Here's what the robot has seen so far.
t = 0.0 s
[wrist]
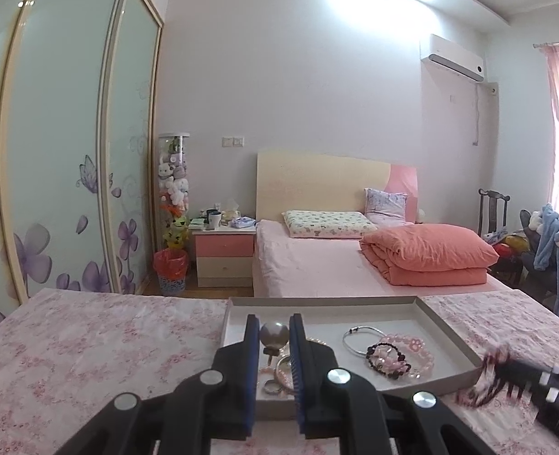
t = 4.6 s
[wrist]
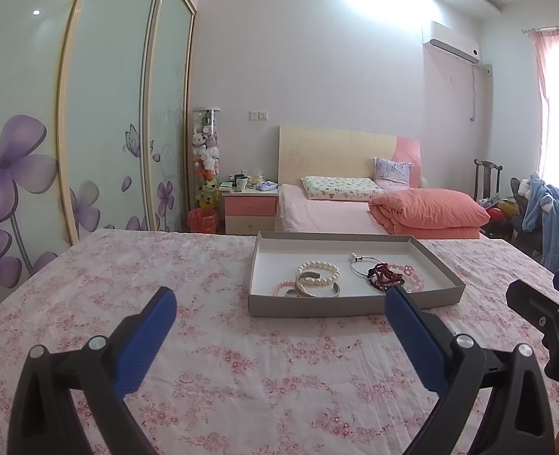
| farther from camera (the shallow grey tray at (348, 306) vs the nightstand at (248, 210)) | The nightstand. |
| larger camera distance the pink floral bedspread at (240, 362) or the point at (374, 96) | The point at (374, 96). |
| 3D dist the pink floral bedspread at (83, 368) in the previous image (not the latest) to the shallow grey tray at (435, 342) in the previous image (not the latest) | 50.0 centimetres. |
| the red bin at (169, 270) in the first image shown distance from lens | 188.8 centimetres. |
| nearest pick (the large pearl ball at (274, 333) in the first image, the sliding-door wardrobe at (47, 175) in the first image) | The large pearl ball. |
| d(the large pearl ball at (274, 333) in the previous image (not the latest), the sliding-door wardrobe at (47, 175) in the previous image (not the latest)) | 121.0 centimetres. |
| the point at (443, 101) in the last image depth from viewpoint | 216.7 centimetres. |
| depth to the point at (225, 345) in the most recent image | 25.6 centimetres. |
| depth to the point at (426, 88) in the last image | 211.9 centimetres. |
